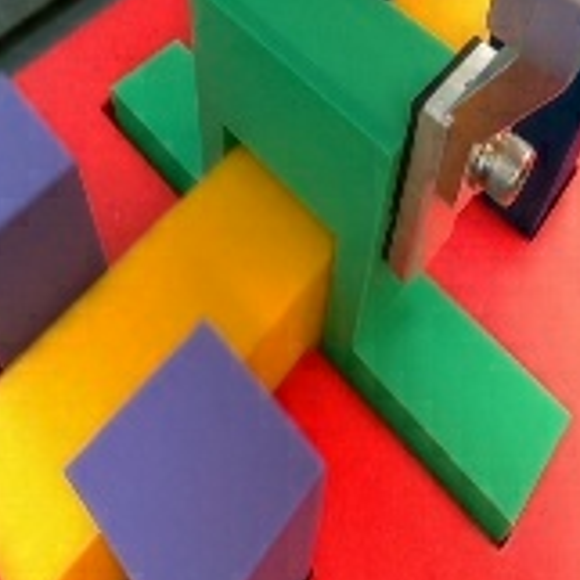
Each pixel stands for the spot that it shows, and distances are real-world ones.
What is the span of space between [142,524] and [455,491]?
93mm

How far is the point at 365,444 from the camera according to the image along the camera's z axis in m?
0.15

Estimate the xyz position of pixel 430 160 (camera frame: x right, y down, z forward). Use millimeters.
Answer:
(27, -19, 110)

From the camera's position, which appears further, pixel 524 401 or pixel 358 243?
pixel 524 401

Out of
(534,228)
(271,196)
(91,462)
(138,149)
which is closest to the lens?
(91,462)

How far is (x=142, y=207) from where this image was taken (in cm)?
18.0

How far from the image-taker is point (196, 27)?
0.14 metres

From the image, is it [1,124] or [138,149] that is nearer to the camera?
[1,124]

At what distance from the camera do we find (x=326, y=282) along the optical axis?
0.14 meters

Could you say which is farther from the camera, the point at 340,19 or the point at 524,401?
the point at 524,401

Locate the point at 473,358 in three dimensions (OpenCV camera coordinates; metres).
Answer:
(0.051, 0.014, 0.158)

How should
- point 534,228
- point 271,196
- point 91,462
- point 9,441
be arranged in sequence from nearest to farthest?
point 91,462 < point 9,441 < point 271,196 < point 534,228

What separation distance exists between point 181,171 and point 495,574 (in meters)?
0.12

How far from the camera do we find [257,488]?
3.47 inches

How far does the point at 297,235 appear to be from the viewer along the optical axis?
5.29 inches

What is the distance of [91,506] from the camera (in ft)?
0.28

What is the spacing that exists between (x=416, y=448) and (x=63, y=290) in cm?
9.6

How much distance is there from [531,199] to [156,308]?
0.368ft

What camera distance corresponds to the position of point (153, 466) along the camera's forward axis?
89 millimetres

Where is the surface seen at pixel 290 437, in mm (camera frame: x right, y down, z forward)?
(0, 18, 91)

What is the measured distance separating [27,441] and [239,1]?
8.7 cm

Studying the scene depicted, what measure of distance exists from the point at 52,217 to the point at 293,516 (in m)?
0.07

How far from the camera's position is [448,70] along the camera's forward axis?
112 mm
